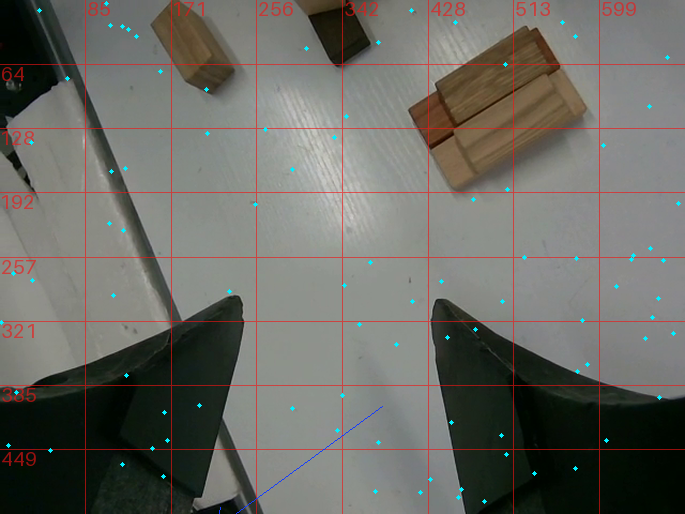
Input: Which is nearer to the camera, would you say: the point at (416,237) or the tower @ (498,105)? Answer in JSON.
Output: {"answer": "tower @ (498,105)"}
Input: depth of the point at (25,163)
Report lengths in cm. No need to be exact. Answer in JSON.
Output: {"answer_cm": 41}
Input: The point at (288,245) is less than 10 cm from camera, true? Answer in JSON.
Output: {"answer": false}
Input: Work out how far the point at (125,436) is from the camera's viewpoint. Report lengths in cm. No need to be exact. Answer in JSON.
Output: {"answer_cm": 7}
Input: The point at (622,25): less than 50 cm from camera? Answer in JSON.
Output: {"answer": true}
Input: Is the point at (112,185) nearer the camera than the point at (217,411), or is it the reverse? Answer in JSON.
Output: {"answer": "point at (217,411)"}
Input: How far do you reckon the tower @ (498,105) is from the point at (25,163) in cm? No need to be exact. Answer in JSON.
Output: {"answer_cm": 44}
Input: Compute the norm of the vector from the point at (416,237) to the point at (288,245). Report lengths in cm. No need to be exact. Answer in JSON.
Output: {"answer_cm": 10}
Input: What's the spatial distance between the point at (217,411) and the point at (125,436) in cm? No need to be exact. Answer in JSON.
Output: {"answer_cm": 5}
